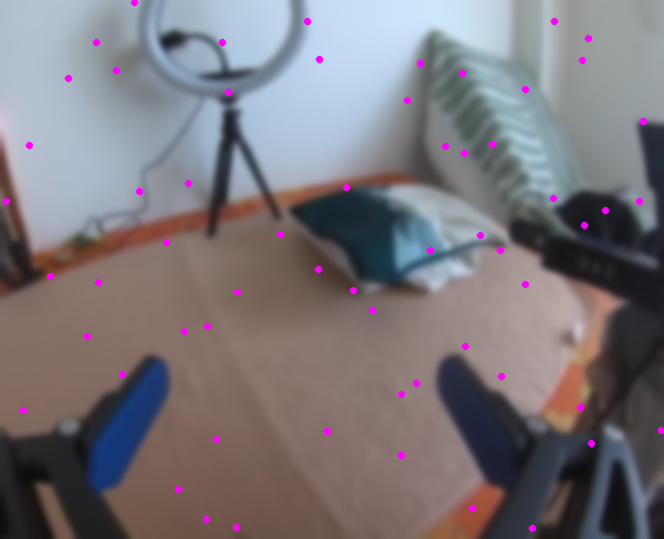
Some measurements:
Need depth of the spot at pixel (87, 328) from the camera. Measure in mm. The camera is separated from the spot at pixel (87, 328) by 299 millimeters.
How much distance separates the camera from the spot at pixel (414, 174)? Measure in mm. From where the picture was taken, the spot at pixel (414, 174) is about 899 millimeters away.
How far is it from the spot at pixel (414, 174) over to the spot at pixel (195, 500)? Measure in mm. The spot at pixel (414, 174) and the spot at pixel (195, 500) are 921 millimeters apart.
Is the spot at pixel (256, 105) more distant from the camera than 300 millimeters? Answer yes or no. Yes
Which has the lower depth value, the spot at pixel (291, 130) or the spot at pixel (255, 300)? Between the spot at pixel (255, 300) and the spot at pixel (291, 130), the nearer to the camera turns out to be the spot at pixel (255, 300).
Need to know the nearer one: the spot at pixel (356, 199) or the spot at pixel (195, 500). Between the spot at pixel (195, 500) and the spot at pixel (356, 199), the nearer to the camera turns out to be the spot at pixel (195, 500).
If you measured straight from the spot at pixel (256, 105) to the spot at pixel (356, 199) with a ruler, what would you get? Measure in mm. As the crow flies, the spot at pixel (256, 105) to the spot at pixel (356, 199) is 275 millimeters.
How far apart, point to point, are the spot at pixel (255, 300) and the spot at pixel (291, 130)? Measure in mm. Going straight from the spot at pixel (255, 300) to the spot at pixel (291, 130) covers 400 millimeters.
